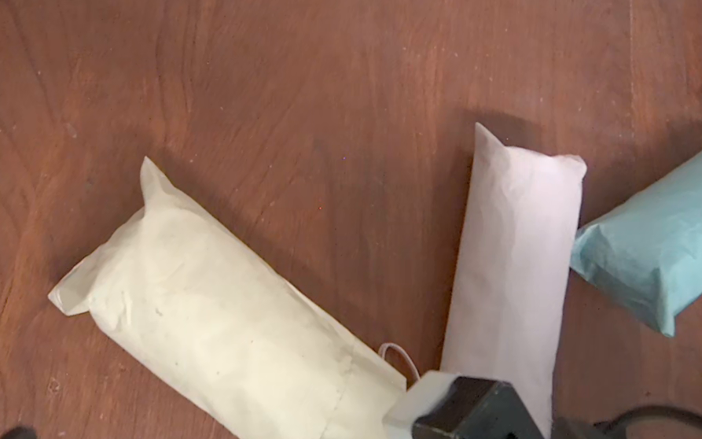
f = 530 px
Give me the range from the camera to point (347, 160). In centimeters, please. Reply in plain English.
Measured from the camera, point (347, 160) is 32.4 cm away.
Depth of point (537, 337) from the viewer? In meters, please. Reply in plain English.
The depth of point (537, 337) is 0.310 m.
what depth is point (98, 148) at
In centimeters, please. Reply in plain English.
Looking through the camera, point (98, 148) is about 26.7 cm away.
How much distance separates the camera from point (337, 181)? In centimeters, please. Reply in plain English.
From where the picture was taken, point (337, 181) is about 31.9 cm away.
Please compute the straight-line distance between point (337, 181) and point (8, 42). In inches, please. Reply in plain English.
The distance of point (337, 181) from point (8, 42) is about 7.7 in.
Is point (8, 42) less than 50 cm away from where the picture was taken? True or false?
True.
